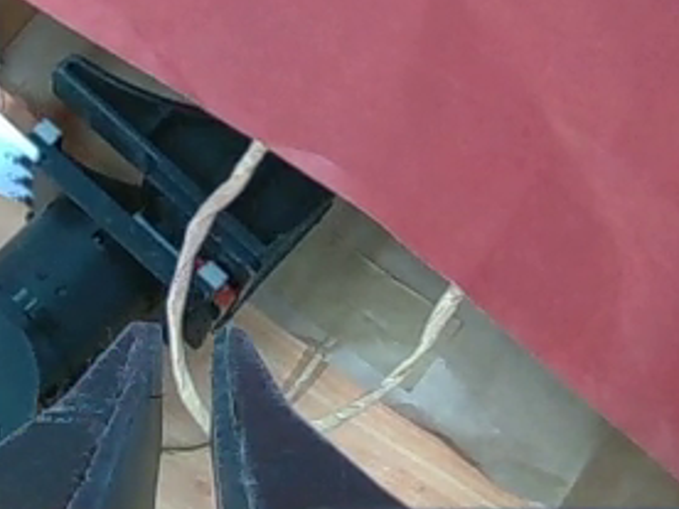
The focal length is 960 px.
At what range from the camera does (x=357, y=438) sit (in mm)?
435

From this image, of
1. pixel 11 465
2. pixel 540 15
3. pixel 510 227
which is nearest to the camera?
pixel 11 465

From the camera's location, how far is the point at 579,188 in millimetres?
303

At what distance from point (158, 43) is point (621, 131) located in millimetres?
149

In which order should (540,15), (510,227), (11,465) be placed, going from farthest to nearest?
(540,15), (510,227), (11,465)

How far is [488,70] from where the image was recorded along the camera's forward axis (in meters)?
0.31

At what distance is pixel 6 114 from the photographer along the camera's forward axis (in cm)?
35.5

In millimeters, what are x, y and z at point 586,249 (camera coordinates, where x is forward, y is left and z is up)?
(299, -74, 2)

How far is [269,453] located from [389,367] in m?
0.33

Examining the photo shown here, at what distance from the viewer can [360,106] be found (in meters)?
0.30

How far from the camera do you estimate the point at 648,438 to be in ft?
0.97

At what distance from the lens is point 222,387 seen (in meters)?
0.12

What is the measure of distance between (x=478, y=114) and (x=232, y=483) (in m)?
0.23

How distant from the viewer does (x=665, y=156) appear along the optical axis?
31.3 centimetres

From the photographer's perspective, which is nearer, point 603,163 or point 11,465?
point 11,465

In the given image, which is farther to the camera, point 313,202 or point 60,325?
point 313,202

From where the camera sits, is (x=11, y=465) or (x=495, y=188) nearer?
(x=11, y=465)

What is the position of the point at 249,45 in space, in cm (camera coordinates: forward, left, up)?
(30.2, 2.9, 6.7)

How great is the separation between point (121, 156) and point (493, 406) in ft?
0.64

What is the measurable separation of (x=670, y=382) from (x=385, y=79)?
0.410ft

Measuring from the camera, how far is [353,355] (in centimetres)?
42.8

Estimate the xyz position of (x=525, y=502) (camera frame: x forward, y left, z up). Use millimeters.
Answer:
(433, -80, -108)
